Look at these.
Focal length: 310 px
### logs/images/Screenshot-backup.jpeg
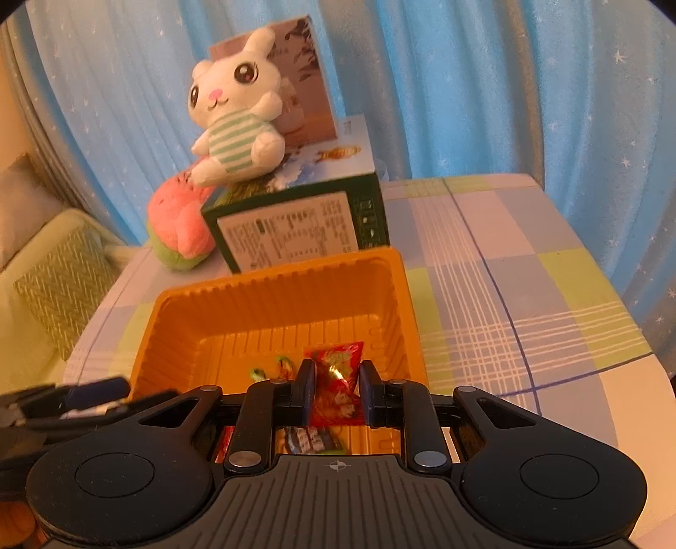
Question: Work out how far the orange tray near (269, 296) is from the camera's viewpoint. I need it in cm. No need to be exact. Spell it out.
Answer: Thirty-one centimetres

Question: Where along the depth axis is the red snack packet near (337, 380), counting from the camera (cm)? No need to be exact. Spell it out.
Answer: Thirteen centimetres

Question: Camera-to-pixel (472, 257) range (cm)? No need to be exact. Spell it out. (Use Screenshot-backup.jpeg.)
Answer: Thirty-six centimetres

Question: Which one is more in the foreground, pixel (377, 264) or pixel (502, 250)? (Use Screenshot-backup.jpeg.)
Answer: Pixel (377, 264)

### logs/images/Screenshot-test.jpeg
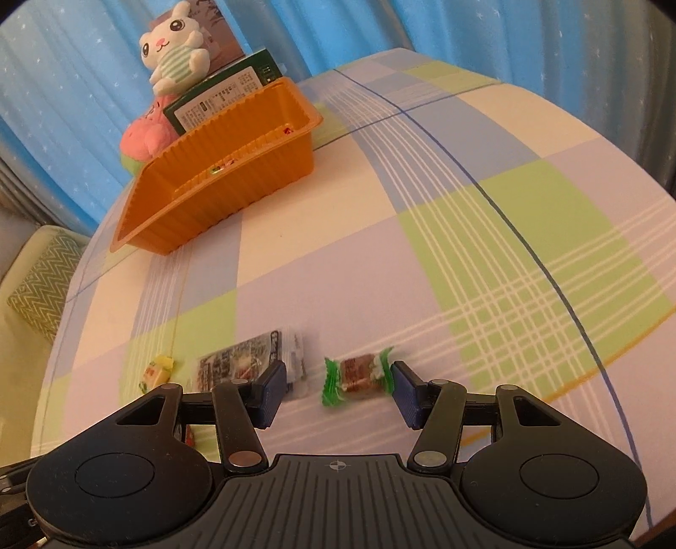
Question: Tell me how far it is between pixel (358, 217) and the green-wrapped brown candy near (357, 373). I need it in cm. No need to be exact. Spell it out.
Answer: Fourteen centimetres

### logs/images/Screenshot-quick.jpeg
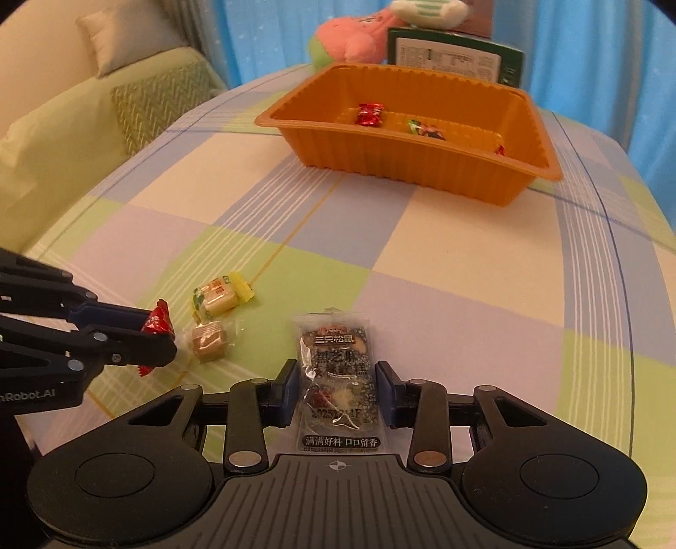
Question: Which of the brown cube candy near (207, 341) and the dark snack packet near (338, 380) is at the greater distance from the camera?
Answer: The brown cube candy

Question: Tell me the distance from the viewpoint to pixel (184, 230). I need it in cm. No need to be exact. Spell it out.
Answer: Twenty-six centimetres

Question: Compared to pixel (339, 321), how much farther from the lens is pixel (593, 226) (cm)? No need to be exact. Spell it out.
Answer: Nine centimetres

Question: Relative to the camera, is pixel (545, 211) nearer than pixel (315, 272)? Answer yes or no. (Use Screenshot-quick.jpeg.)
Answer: No

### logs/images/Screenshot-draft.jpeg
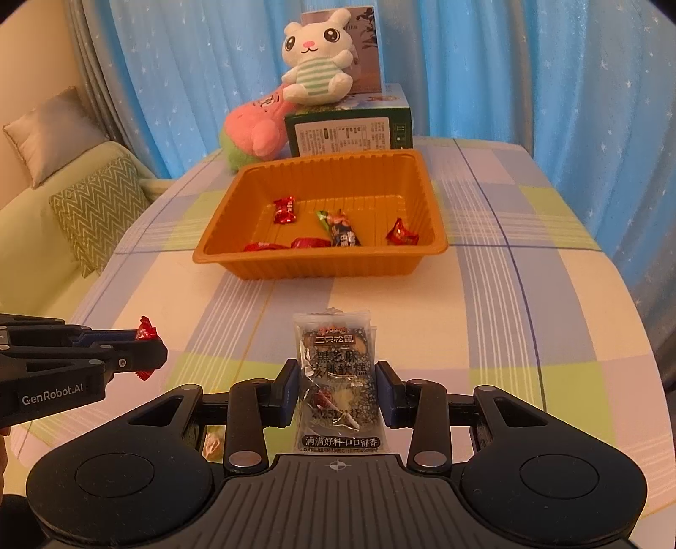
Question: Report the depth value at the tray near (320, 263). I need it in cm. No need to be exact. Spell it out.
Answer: Thirty-three centimetres

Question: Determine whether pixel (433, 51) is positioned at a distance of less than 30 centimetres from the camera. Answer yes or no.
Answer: No

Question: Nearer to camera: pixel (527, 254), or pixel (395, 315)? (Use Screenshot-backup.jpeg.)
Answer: Pixel (395, 315)

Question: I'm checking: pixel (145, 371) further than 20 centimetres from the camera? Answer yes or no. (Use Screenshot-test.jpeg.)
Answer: Yes

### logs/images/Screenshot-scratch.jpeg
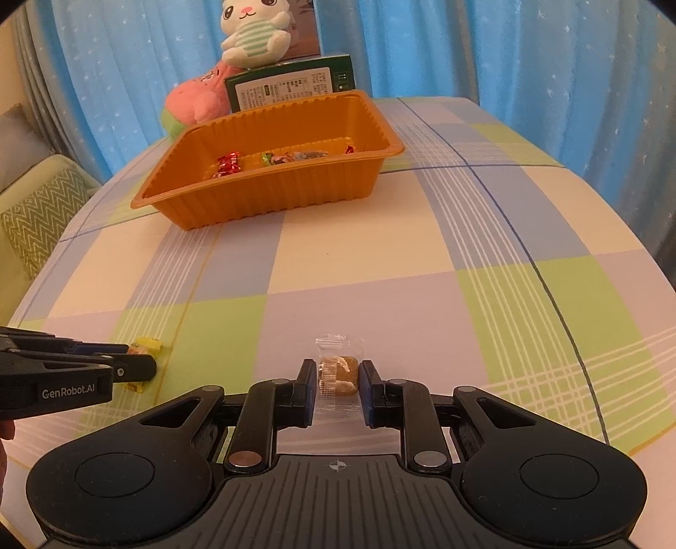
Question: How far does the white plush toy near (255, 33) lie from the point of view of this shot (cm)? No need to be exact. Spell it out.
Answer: Thirty-six centimetres

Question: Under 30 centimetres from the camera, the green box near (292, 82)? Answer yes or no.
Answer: No

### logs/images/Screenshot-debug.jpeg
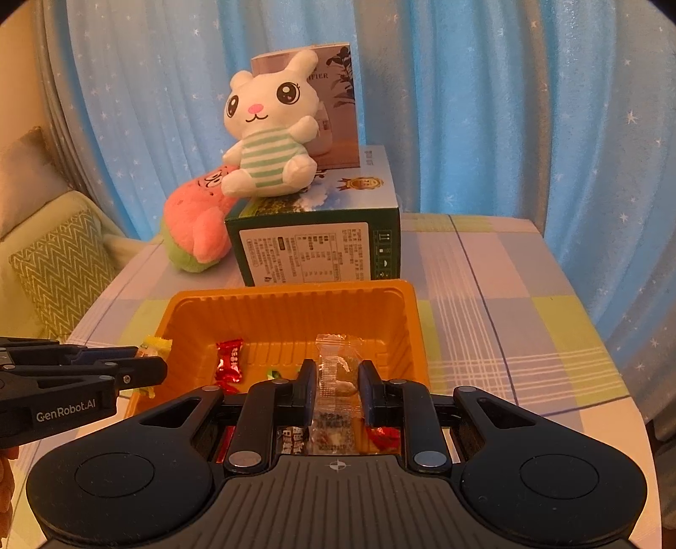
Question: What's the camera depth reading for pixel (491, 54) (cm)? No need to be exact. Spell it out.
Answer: Forty centimetres

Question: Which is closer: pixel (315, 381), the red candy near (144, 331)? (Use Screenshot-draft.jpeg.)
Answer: Pixel (315, 381)

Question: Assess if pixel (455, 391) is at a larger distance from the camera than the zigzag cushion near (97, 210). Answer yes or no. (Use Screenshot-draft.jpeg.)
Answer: No

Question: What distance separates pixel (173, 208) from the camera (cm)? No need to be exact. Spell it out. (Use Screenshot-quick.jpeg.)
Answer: Twenty-eight centimetres

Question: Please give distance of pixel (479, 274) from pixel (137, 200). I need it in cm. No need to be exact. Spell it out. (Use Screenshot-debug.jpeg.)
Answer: One hundred twenty-one centimetres

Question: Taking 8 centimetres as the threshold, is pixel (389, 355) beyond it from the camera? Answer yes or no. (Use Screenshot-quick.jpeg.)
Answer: Yes

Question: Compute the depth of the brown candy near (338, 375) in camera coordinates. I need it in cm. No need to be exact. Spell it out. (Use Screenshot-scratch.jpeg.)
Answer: Thirteen centimetres

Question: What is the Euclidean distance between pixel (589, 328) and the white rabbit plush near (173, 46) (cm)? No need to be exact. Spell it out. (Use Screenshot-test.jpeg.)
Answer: Sixty-three centimetres

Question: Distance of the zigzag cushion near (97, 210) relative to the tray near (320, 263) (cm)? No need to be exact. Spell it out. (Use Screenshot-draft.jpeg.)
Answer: One hundred eleven centimetres

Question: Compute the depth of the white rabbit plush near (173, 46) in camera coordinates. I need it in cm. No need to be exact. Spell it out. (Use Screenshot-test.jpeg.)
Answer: Thirty-five centimetres

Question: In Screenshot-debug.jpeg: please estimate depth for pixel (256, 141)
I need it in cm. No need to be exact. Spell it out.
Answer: Thirty-two centimetres

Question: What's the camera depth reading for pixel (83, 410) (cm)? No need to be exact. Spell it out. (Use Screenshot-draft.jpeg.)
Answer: Twenty-six centimetres

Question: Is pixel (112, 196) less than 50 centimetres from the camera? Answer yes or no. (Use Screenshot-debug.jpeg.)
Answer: No

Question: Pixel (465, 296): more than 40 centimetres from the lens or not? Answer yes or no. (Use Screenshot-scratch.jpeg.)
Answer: No

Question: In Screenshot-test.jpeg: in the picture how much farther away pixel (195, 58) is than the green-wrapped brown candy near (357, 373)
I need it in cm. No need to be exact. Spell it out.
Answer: Twenty centimetres

